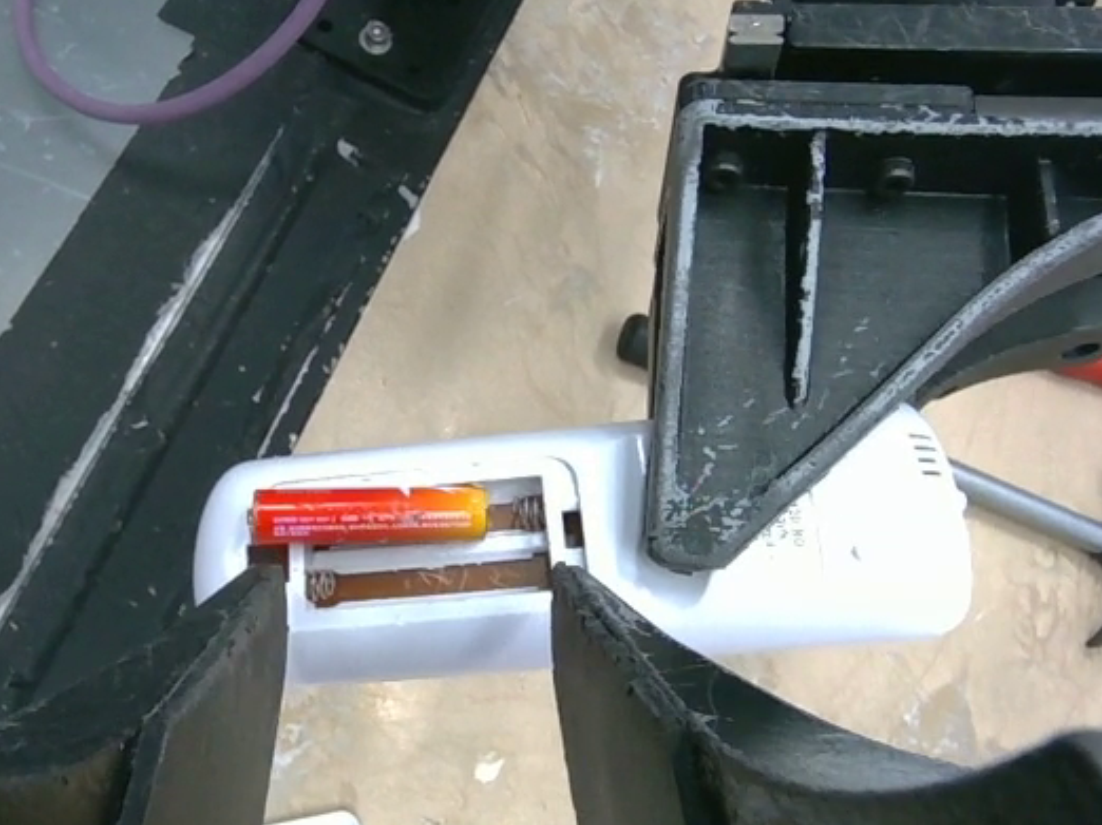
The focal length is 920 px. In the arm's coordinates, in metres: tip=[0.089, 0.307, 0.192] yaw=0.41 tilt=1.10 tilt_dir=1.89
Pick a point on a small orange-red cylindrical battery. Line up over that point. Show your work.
Small orange-red cylindrical battery: pixel (330, 517)
Where the gripper would land: (405, 596)
Gap right in the picture ≈ -0.014 m
Gap up in the picture ≈ 0.014 m
Picture right, in the arm's axes = (cos(yaw), sin(yaw)) = (cos(0.41), sin(0.41)) = (0.917, 0.399)
Picture up, in the arm's axes = (-sin(yaw), cos(yaw)) = (-0.399, 0.917)
Move = gap right * picture right + gap up * picture up = -0.014 * (0.917, 0.399) + 0.014 * (-0.399, 0.917) = (-0.018, 0.007) m
Goal = tip + move = (0.089, 0.307) + (-0.018, 0.007) = (0.071, 0.314) m
Distance to move = sqrt((-0.018)^2 + 0.007^2) = 0.019 m
Lined up before moving (within 0.02 m)? 0.019 < 0.02, so yes
